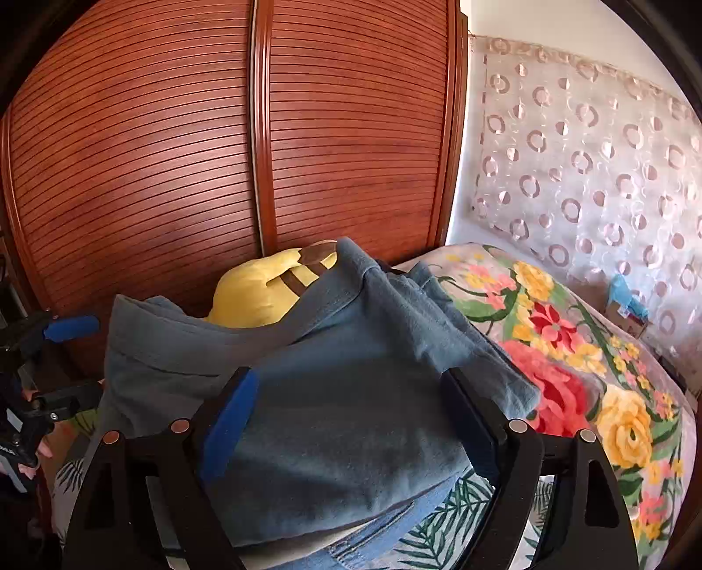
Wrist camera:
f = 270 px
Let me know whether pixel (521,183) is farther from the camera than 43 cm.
Yes.
